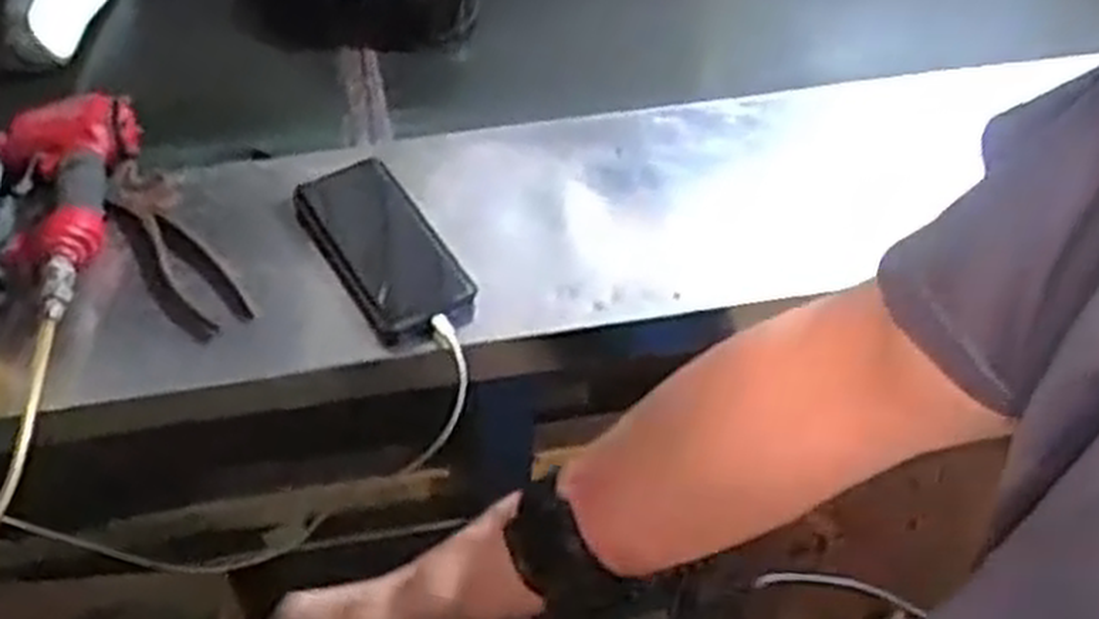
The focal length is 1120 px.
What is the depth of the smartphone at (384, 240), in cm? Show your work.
Edge pixels: (347, 166), (457, 327)
Actual size across the view ≈ 14.6 cm
Size in the image = sqrt((457 - 347)^2 + (327 - 166)^2) = 195 px
Distance = focal length * actual size / size in the image = 1120 * 14.6 / 195 = 83.9 cm
